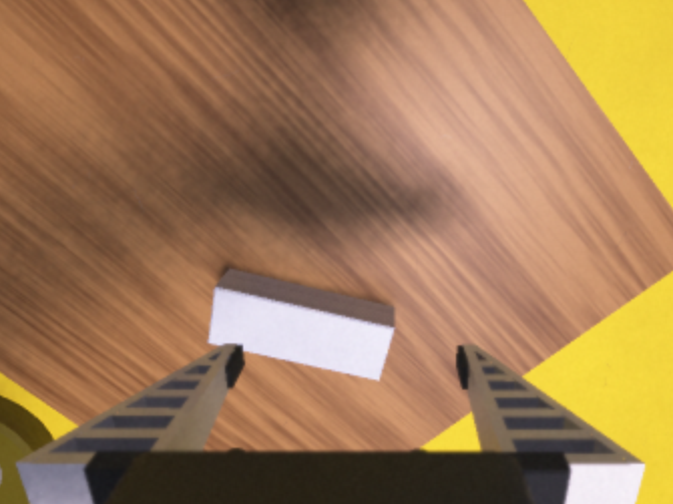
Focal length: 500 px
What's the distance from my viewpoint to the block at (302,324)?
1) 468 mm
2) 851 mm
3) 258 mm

3)

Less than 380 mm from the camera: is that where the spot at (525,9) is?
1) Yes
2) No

1)

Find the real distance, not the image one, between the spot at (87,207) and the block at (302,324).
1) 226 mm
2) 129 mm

2)

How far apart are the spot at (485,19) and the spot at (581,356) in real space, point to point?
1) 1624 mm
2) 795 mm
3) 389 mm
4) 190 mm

4)

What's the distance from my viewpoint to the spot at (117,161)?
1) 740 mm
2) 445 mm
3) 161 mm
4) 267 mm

4)

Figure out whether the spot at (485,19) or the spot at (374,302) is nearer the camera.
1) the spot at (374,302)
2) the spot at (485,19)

2)

